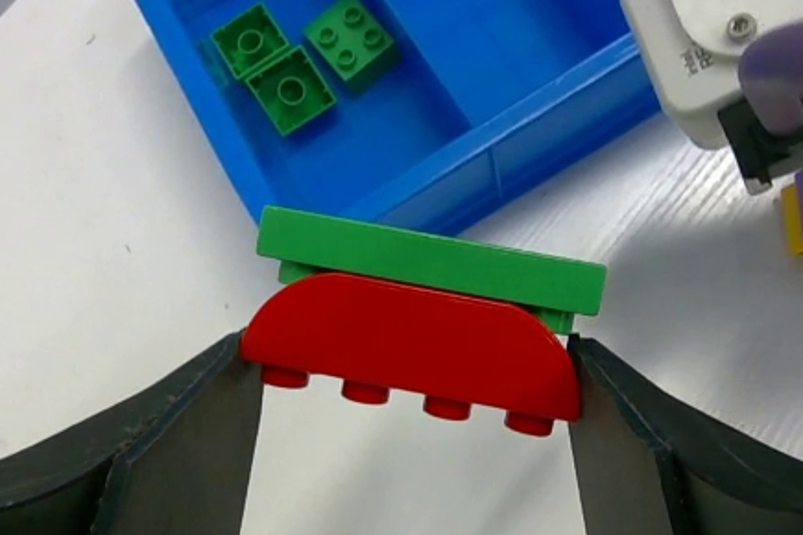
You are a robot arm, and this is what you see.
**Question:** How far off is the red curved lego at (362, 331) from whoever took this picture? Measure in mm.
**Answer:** 130 mm, roughly.

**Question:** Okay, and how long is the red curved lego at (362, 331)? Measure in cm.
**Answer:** Approximately 6 cm.

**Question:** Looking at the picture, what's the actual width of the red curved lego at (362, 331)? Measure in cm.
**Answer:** Maybe 2 cm.

